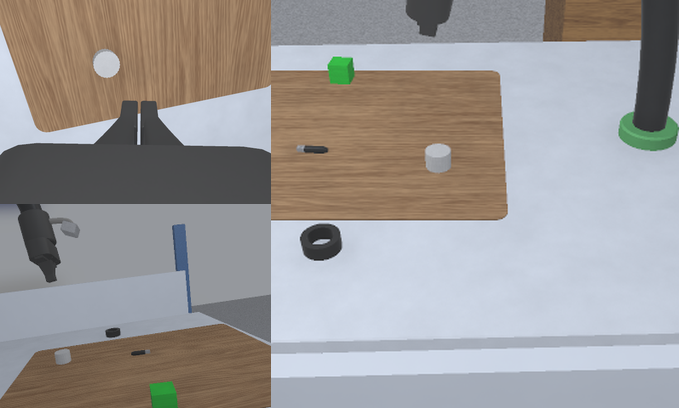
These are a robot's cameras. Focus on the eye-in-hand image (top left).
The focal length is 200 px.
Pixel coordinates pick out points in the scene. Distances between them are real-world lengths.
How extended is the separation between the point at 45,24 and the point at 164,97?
21.3cm

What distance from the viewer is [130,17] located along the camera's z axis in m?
0.29

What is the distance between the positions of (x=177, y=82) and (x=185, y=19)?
3.95 inches

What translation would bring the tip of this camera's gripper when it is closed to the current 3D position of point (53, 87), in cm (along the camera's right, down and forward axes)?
(-12.4, -2.9, 18.3)

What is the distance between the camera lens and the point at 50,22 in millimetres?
270

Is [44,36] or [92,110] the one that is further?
[92,110]

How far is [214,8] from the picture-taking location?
31.5 centimetres

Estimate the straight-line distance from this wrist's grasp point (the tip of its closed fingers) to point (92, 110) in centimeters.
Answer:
22.3

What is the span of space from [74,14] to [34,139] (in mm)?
203

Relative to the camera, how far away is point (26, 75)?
0.29m

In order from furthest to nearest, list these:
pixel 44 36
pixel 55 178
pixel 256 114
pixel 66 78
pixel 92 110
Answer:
pixel 256 114 → pixel 92 110 → pixel 66 78 → pixel 44 36 → pixel 55 178

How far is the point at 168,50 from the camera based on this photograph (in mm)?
322

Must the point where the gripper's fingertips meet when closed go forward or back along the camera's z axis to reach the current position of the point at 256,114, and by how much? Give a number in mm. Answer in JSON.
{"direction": "forward", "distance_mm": 300}

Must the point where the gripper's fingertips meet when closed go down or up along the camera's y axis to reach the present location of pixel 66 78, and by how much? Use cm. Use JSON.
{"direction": "up", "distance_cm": 4.3}

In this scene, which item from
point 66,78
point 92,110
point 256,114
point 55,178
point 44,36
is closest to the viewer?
point 55,178

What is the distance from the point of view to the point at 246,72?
0.37 m

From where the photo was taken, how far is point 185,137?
39.7 centimetres

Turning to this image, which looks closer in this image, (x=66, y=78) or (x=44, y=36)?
(x=44, y=36)

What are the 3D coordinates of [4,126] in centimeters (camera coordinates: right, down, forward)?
(-20.0, 3.7, 30.7)

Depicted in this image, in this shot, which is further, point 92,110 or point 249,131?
point 249,131

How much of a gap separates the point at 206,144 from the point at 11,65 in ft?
1.22

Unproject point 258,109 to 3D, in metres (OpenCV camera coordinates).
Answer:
(0.253, 0.016, 0.414)

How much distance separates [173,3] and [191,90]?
0.14 m

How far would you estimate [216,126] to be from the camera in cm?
40.5

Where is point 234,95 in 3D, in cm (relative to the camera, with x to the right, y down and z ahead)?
(19.0, -1.2, 38.7)

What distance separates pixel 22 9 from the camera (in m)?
0.26

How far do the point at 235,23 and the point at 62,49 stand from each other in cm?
27.8
